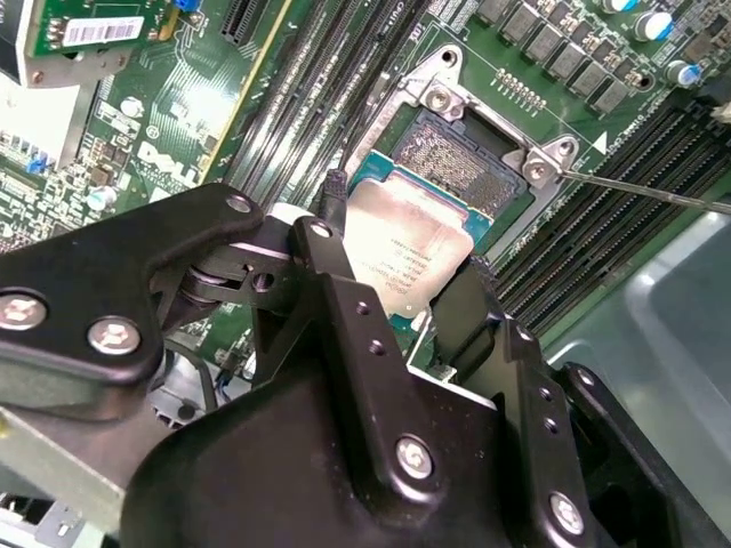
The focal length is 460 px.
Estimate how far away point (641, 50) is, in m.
0.15
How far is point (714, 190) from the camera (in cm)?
17.2
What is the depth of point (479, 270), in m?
0.14
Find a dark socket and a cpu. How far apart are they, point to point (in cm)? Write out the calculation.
Dark socket: pixel (463, 147), depth ~ 17.3 cm
Cpu: pixel (402, 244), depth ~ 14.4 cm
Gap across the image ~ 4.6 cm
Depth gap = 17.3 - 14.4 = 2.9 cm
Distance = sqrt(gap across the image**2 + depth gap**2) = sqrt(4.6**2 + 2.9**2) = 5.4 cm
